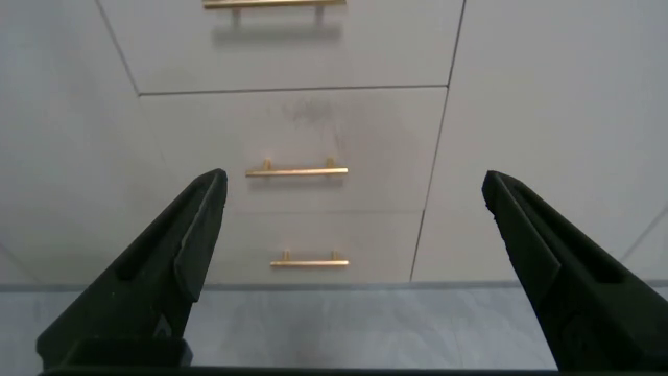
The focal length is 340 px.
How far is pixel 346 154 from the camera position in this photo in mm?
497

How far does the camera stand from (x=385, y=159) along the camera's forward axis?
50.4cm

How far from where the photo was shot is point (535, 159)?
0.508 metres

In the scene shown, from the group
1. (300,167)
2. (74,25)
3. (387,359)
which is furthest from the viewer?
(387,359)

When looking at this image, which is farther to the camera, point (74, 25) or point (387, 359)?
point (387, 359)

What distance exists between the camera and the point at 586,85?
0.425 m

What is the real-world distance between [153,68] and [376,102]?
0.904 ft

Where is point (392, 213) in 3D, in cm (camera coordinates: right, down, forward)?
(10.5, 4.2, 58.4)

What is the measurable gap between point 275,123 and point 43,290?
2.770 ft

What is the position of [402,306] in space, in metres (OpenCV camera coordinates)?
(0.160, 0.267, 0.772)

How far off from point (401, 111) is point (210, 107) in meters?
0.250

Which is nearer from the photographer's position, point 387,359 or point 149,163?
point 149,163

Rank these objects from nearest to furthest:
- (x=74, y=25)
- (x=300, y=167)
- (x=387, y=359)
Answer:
(x=74, y=25), (x=300, y=167), (x=387, y=359)

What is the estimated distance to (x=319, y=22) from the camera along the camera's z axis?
1.227ft

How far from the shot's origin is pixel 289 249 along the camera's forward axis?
0.653m

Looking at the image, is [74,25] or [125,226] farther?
[125,226]

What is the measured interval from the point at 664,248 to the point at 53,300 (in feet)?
4.555

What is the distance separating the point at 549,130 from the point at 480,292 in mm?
459

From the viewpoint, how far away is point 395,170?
20.39 inches

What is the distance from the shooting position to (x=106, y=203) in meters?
0.568

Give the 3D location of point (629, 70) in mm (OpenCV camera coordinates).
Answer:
(365, -145, 412)

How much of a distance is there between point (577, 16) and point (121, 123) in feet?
1.872

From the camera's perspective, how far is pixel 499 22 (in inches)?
14.69
